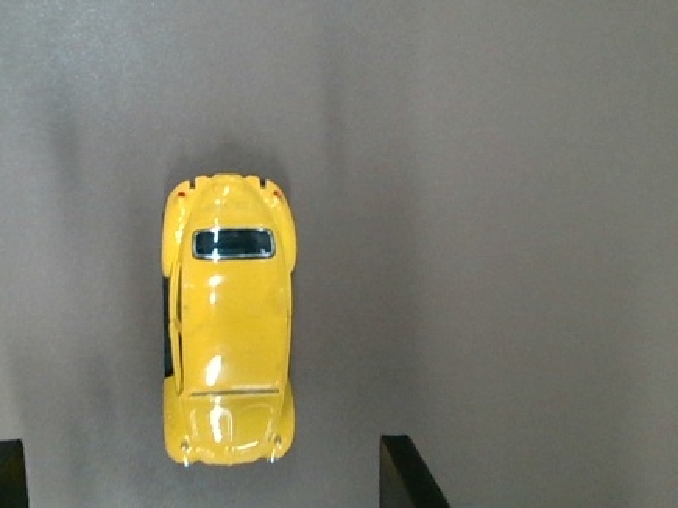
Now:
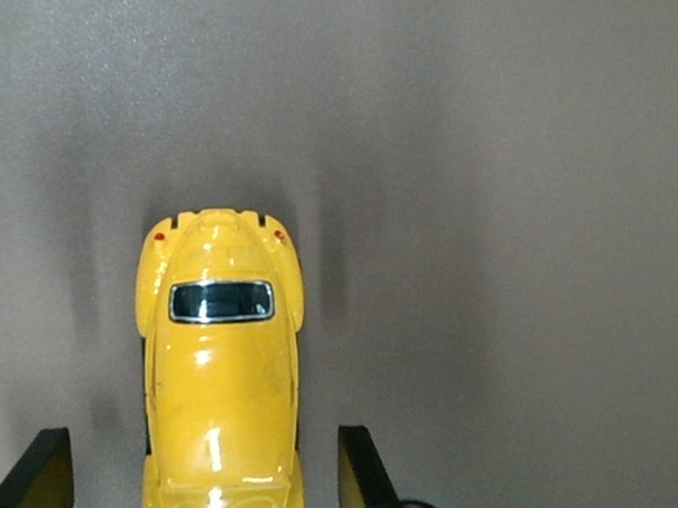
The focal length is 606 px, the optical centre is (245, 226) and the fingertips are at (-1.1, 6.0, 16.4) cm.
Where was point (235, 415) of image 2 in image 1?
[243, 334]
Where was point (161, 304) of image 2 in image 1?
[184, 246]
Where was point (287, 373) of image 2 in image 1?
[283, 302]
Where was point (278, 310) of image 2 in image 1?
[277, 252]
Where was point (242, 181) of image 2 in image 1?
[245, 153]
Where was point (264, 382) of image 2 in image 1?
[265, 309]
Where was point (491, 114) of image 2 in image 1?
[446, 101]
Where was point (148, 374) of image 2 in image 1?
[173, 304]
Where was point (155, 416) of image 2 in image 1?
[179, 337]
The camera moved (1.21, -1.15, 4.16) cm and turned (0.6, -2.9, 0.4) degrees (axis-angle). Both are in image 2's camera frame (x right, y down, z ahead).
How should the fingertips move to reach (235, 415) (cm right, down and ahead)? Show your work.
In image 1: (243, 334)
Lens distortion: small
Corrected for the turn = (243, 334) rotated by (-0.6, 2.9, -0.4) degrees = (274, 341)
Shift in y = 341 - 415 = -74 px
Pixels from centre = 341 - 226 = 115 px
Depth = (focal length × move down - pixels from centre × move ahead) / shift = (606 × (-1.15) - 115 × 4.16) / (-74) = (-696.9 - 478.4) / (-74) = -1175.3 / (-74) = 15.9 cm
Right of the camera = (x - centre x) × depth / focal length = (235 - 245) × 15.9 / 606 = -0.3 cm
Down from the camera = (y - centre y) × depth / focal length = (415 - 226) × 15.9 / 606 = 5.0 cm
Offset = (right, down, depth) - fingertips = (-0.3, 5.0, 15.9) - (-1.1, 6.0, 16.4) = (0.8, -1.0, -0.5) cm
Would the fingertips close on that exact spot? maybe
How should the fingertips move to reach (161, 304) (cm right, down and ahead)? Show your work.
In image 1: (184, 246)
Lens distortion: small
Corrected for the turn = (184, 246) rotated by (-0.6, 2.9, -0.4) degrees = (215, 253)
Shift in x = 215 - 161 = 54 px
Pixels from centre = 215 - 245 = -30 px
Depth = (focal length × move right - pixels from centre × move ahead) / shift = (606 × 1.21 - (-30) × 4.16) / 54 = (733.26 - (-124.8)) / 54 = 858.06 / 54 = 15.9 cm
Right of the camera = (x - centre x) × depth / focal length = (161 - 245) × 15.9 / 606 = -2.2 cm
Down from the camera = (y - centre y) × depth / focal length = (304 - 226) × 15.9 / 606 = 2.0 cm
Offset = (right, down, depth) - fingertips = (-2.2, 2.0, 15.9) - (-1.1, 6.0, 16.4) = (-1.1, -4.0, -0.5) cm
Would the fingertips close on that exact spot? no
